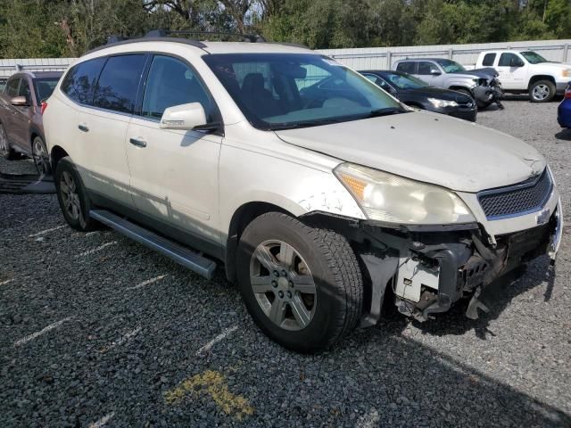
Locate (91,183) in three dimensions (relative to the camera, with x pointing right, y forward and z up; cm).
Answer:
(-183, 453, 29)

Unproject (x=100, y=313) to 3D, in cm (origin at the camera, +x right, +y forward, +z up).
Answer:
(-134, 348, -72)

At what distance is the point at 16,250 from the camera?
473cm

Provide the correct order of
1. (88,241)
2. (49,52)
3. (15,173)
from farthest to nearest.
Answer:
(49,52) > (15,173) > (88,241)

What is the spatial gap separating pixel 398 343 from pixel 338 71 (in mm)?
2303

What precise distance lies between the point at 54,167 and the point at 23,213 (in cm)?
114

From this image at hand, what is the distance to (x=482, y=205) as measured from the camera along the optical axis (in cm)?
247

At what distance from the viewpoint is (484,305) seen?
8.87 feet

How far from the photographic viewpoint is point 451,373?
107 inches

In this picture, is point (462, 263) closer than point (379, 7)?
Yes

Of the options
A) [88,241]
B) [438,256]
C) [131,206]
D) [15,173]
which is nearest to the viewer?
[438,256]

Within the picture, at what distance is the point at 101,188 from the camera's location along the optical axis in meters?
4.41

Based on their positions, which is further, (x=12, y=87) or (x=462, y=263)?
(x=12, y=87)

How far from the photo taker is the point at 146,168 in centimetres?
367

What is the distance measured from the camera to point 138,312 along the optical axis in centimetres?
348

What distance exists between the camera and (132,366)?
9.41 feet

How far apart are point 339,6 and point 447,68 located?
18.0 metres

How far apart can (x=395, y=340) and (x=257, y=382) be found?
934 millimetres

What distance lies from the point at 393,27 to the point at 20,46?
25190 mm

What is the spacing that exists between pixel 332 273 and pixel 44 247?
3.45 m

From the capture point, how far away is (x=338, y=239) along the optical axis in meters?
2.63

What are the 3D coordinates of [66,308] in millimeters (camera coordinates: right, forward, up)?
(-1629, 3566, -700)

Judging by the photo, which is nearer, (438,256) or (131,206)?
(438,256)
